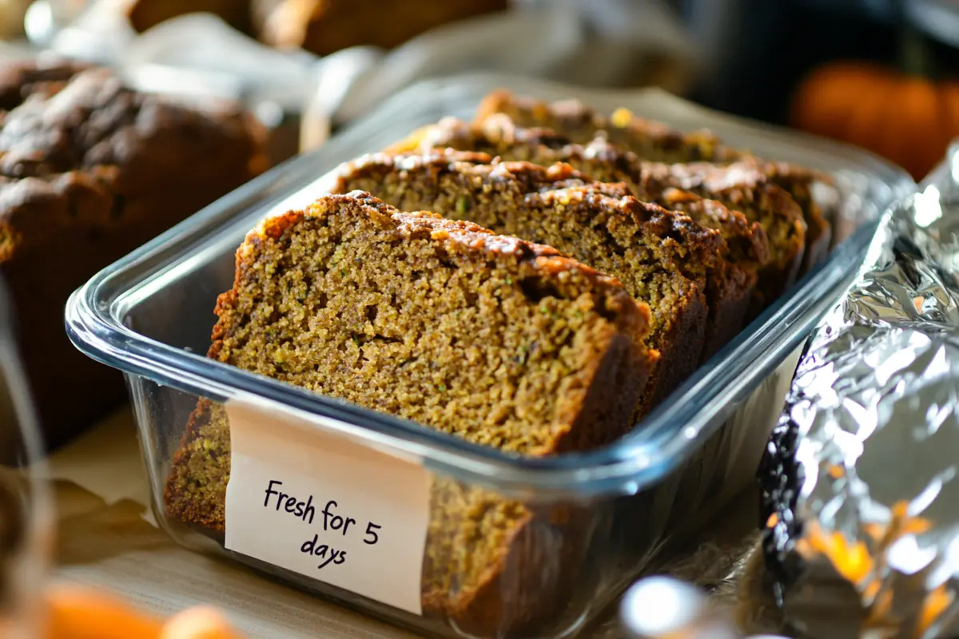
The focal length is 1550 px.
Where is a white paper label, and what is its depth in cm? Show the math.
Pixel: (326, 505)
Endpoints: (230, 443), (420, 568)
Apparent span = √((420 − 230)² + (568 − 443)²) = 227 px
Actual span ≈ 5.2 cm
Depth = focal length × actual span / apparent span = 1550 × 5.2 / 227 = 35.5 cm
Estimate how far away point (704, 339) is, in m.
0.382
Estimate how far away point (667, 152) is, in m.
0.454
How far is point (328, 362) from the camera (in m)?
0.367
